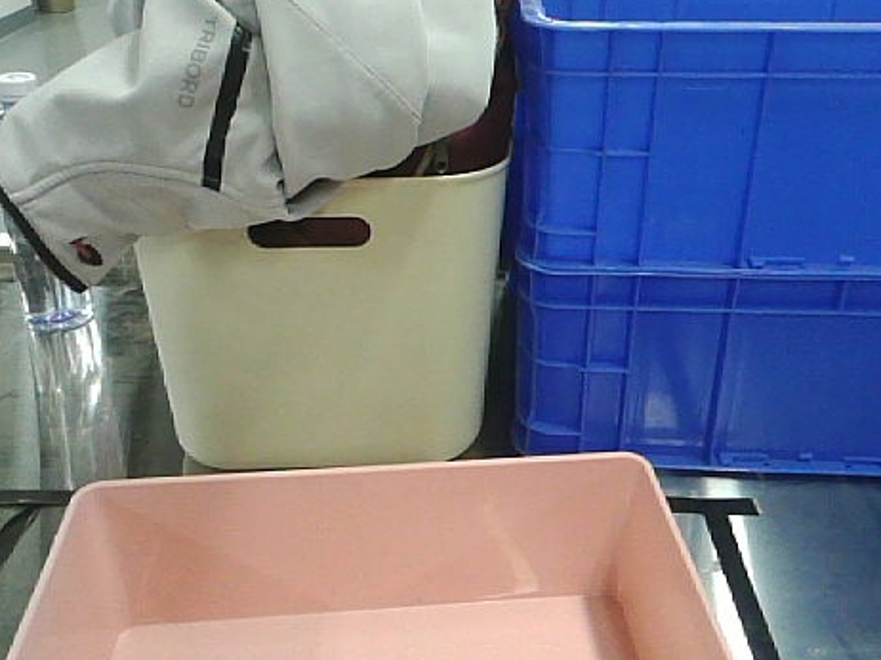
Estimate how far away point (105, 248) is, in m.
0.534
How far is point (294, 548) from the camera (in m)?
0.547
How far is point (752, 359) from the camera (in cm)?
65.0
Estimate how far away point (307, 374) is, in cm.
64.0
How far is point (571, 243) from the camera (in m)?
0.615
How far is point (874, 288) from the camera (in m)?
0.622
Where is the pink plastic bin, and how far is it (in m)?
(559, 596), 0.574 m
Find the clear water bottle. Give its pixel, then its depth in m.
(58, 306), 0.870 m
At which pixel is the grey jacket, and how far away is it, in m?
(288, 21), 0.459 m
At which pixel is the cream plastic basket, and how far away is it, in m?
(355, 327), 0.626 m
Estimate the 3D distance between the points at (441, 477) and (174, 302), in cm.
21.7
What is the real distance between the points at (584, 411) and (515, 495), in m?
0.143
